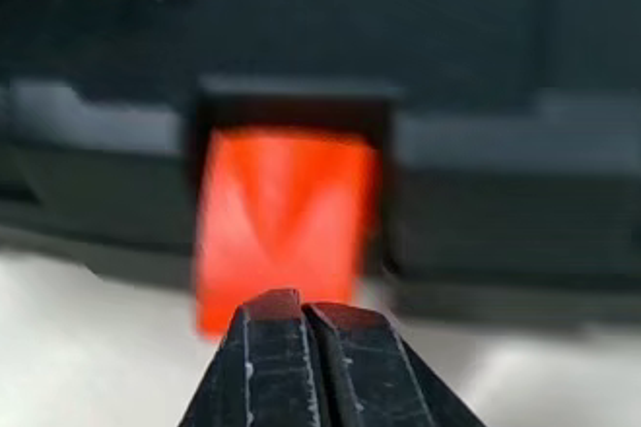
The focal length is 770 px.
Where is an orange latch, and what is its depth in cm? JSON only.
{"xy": [286, 193], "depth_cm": 12.7}
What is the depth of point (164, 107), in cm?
13.5
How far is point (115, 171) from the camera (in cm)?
14.5
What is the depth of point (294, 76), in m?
0.13
